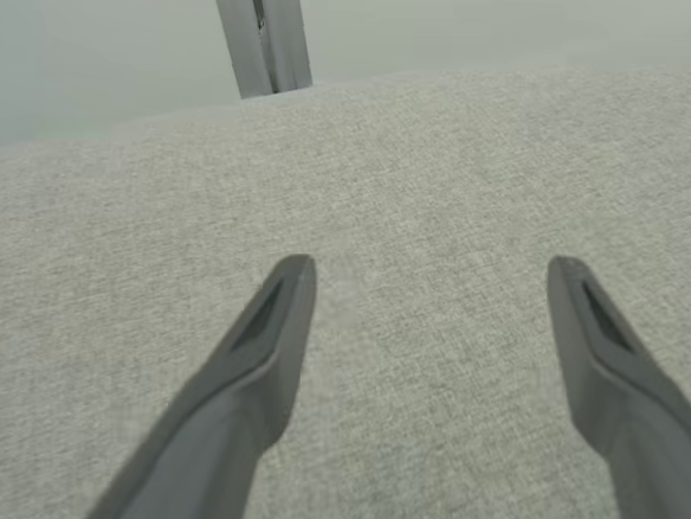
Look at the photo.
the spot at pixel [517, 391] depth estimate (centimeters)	14.7
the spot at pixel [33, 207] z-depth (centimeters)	24.4
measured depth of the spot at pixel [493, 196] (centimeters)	21.2
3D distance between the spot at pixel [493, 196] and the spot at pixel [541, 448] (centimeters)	10.4
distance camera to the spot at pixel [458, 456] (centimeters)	13.7
